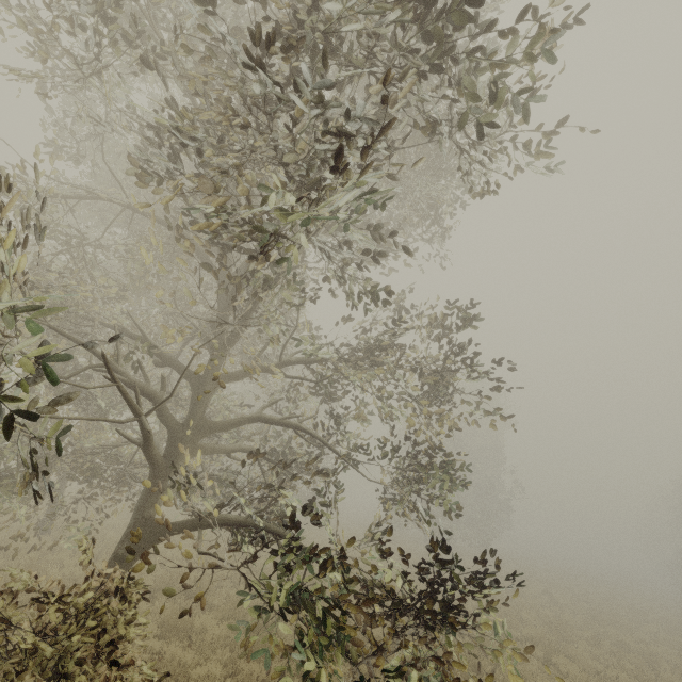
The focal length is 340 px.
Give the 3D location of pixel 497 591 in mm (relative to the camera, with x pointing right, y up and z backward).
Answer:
(2359, -3792, -5152)

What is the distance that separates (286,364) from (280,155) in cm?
548

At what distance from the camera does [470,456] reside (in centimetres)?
3484

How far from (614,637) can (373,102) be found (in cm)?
2163

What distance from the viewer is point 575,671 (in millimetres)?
9617

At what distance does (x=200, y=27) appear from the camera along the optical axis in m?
3.32

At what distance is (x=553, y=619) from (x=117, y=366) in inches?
782

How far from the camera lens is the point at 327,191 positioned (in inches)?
112

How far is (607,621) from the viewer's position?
17516 mm

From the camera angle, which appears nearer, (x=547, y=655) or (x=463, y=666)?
(x=463, y=666)

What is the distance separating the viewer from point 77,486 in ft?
65.4

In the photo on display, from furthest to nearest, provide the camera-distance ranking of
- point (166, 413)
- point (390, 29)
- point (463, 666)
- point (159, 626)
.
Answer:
point (159, 626) → point (390, 29) → point (166, 413) → point (463, 666)

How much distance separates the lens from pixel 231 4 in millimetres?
6594

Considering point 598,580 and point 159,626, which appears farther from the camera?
point 598,580

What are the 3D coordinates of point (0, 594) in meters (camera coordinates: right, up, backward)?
(-3.26, -2.42, -3.26)

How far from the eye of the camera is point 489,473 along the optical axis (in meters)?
32.2

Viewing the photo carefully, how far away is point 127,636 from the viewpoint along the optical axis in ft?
13.1

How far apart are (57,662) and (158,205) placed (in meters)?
11.9

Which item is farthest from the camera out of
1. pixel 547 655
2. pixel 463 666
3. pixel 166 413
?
pixel 547 655

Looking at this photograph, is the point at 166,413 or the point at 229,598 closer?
the point at 166,413
